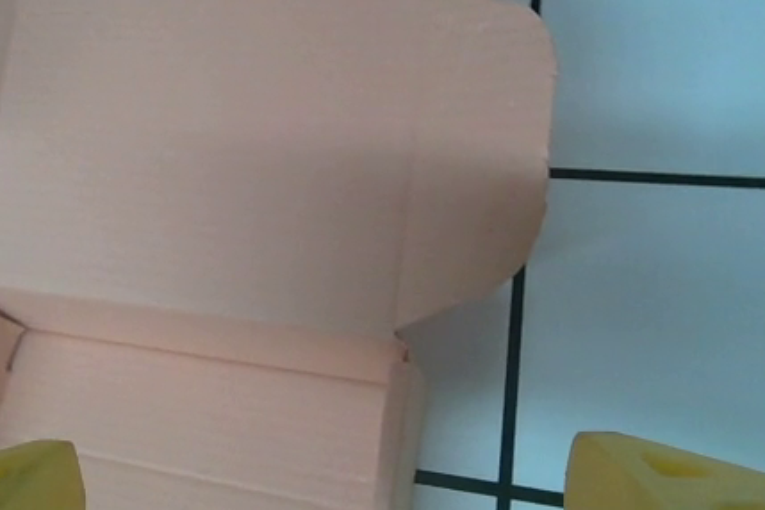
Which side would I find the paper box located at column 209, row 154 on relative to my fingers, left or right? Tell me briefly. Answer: That's left.
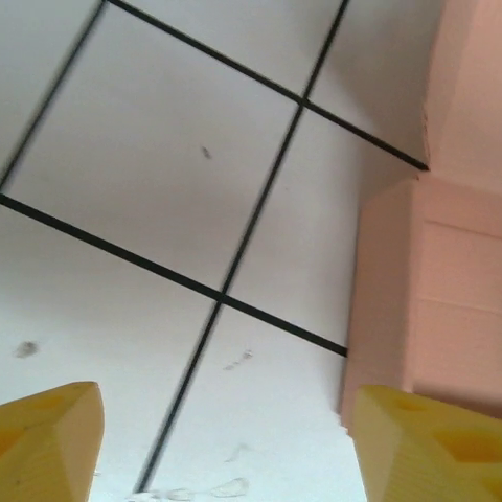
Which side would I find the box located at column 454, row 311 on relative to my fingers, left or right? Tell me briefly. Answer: That's right.
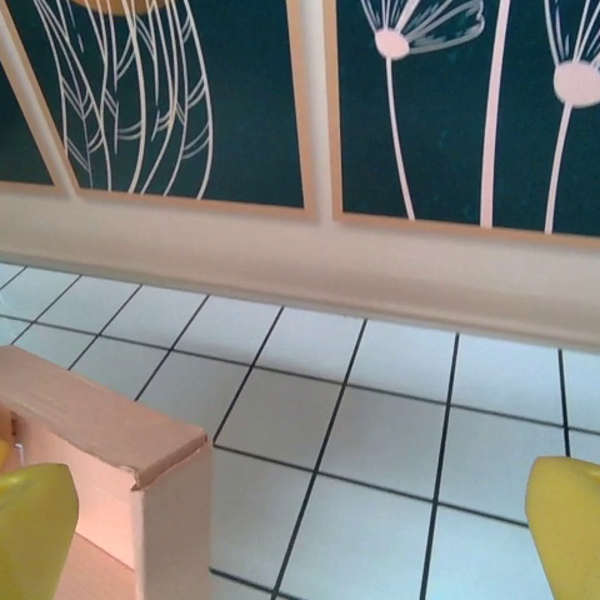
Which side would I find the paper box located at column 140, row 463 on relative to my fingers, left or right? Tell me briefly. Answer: That's left.
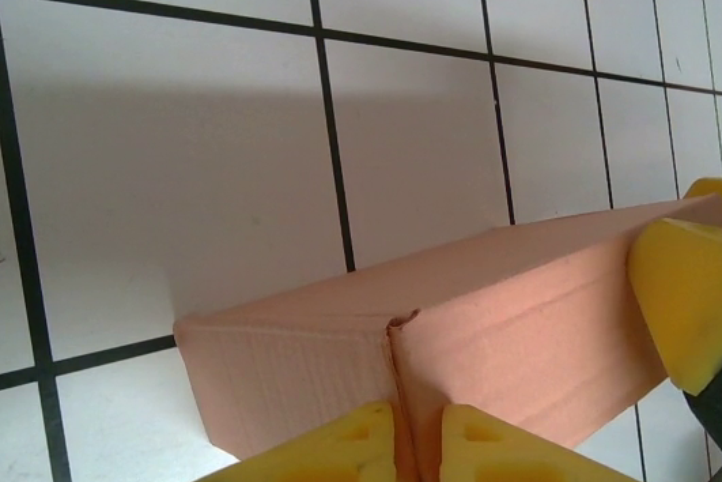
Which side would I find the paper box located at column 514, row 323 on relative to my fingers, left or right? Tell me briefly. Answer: That's right.
